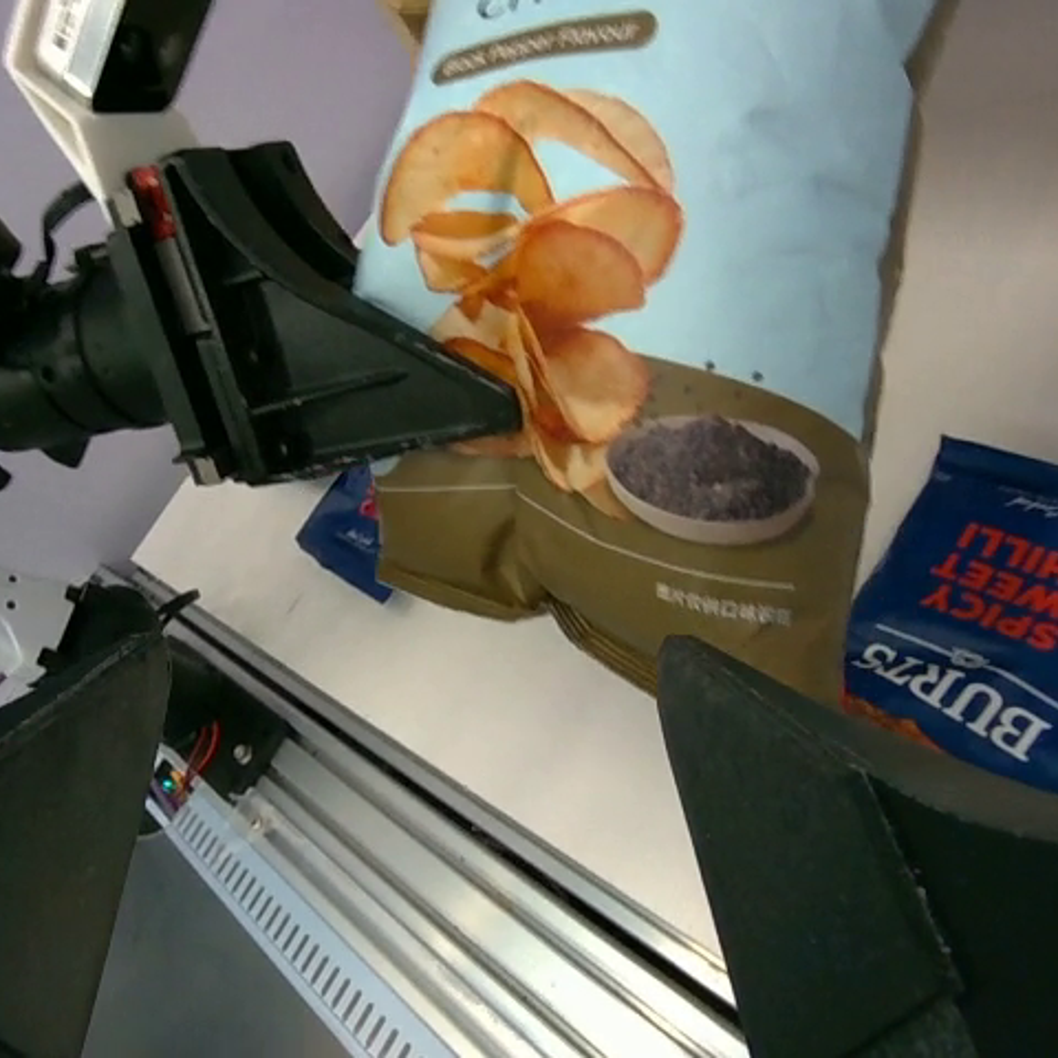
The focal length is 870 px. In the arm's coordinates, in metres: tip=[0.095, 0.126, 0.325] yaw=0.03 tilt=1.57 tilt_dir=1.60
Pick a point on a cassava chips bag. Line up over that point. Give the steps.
Cassava chips bag: at (642, 197)
Going straight down, the gripper lands at: (864, 987)
Error right in the picture ≈ 0.057 m (as if seen from straight overhead; perspective puts the point's pixel left of the landing spot)
Error up in the picture ≈ 0.111 m
Picture right, in the arm's axes = (cos(yaw), sin(yaw)) = (cos(0.03), sin(0.03)) = (1.000, 0.030)
Picture up, in the arm's axes = (-sin(yaw), cos(yaw)) = (-0.030, 1.000)
Move = error right · picture right + error up · picture up = 0.057 · (1.000, 0.030) + 0.111 · (-0.030, 1.000) = (0.054, 0.113) m
New position = tip + move = (0.095, 0.126) + (0.054, 0.113) = (0.149, 0.239) m
Distance to move = √(0.054² + 0.113²) = 0.125 m
Lined up before moving (within 0.02 m)? 0.125 ≥ 0.02, so no
